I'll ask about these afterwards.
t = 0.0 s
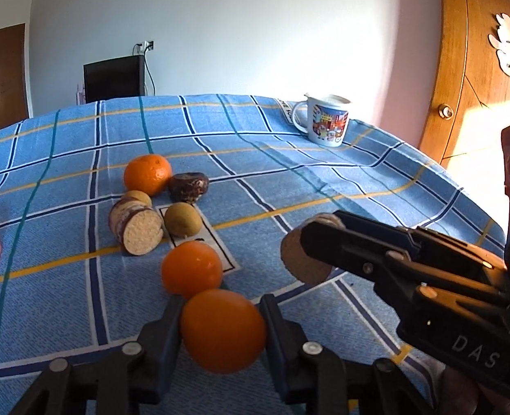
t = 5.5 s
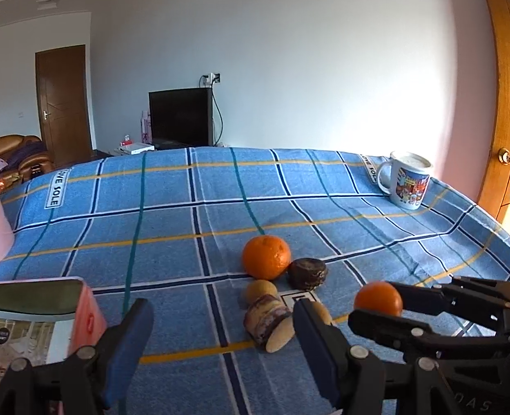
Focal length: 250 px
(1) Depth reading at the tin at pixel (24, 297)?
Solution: 13.1 centimeters or so.
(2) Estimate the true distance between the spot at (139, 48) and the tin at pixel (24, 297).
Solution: About 275.8 centimeters.
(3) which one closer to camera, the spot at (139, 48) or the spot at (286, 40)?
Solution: Closer: the spot at (286, 40)
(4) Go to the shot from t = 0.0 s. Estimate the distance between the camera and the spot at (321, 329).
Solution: Estimated at 13.1 centimeters.
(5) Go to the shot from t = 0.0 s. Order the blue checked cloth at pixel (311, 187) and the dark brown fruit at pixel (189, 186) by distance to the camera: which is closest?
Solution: The nearer one is the dark brown fruit.
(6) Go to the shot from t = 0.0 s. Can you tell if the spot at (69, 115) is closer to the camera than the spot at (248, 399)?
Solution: no
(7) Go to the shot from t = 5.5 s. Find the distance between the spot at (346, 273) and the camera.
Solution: I'd say 24.9 centimeters.
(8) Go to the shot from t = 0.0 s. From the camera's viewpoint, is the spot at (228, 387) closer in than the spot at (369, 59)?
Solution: yes
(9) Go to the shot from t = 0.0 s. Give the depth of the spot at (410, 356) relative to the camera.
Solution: About 11.7 centimeters from the camera.
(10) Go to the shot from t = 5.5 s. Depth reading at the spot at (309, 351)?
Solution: It's 8.6 centimeters away.
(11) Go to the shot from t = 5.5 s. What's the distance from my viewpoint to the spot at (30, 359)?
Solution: 10.5 centimeters, roughly.
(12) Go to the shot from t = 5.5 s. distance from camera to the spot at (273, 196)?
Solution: Close to 40.2 centimeters.
